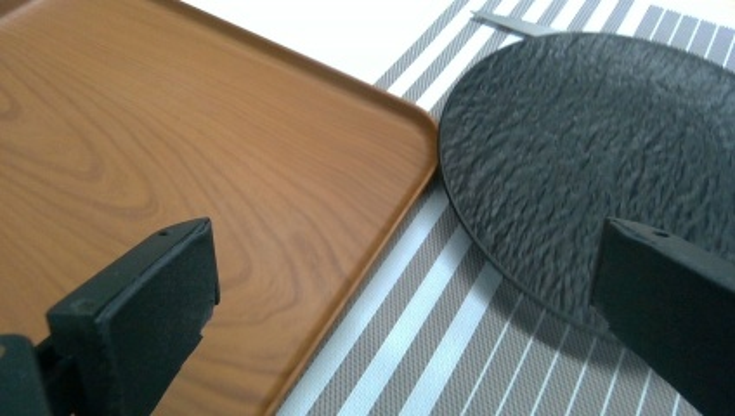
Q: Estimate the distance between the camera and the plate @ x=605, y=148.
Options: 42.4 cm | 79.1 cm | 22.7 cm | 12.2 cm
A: 22.7 cm
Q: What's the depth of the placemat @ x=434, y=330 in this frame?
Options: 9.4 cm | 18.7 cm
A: 18.7 cm
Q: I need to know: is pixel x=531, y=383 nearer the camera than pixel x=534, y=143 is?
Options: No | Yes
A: Yes
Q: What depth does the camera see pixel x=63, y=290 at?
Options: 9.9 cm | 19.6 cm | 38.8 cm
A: 19.6 cm
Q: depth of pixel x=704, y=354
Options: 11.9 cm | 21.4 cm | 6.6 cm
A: 6.6 cm
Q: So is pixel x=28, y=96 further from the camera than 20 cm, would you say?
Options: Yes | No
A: Yes
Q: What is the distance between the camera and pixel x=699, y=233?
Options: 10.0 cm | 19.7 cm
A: 19.7 cm
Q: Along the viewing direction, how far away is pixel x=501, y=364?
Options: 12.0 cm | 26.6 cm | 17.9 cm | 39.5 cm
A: 17.9 cm
